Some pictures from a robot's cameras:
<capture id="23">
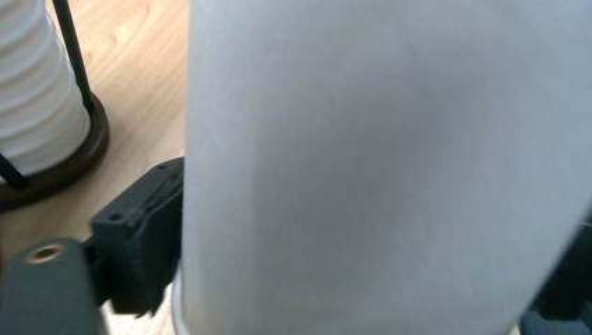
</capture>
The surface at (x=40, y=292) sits 2 inches from the camera.
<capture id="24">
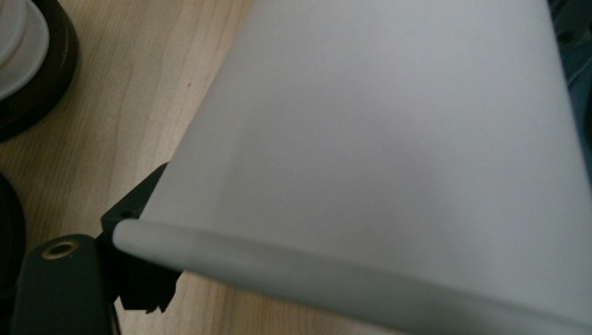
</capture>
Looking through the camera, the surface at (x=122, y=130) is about 6 inches away.
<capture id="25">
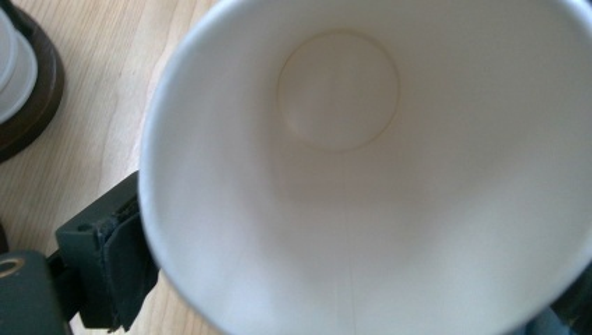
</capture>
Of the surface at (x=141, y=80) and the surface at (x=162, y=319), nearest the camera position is the surface at (x=162, y=319).
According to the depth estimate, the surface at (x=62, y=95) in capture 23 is 6 inches from the camera.
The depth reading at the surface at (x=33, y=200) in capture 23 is 6 inches.
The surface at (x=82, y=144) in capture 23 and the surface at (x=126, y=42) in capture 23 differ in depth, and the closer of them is the surface at (x=82, y=144) in capture 23.
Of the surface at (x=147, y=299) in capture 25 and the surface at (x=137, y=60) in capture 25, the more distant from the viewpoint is the surface at (x=137, y=60) in capture 25.
